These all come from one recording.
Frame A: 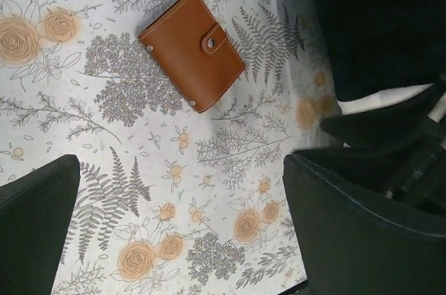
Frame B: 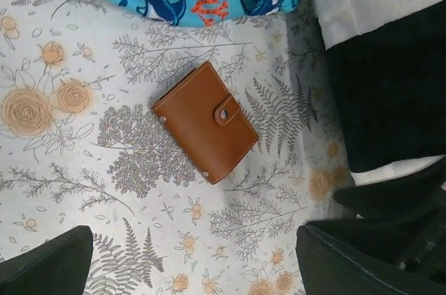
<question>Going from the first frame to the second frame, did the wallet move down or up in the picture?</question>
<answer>Down</answer>
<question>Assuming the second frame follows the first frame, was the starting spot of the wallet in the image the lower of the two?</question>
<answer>No</answer>
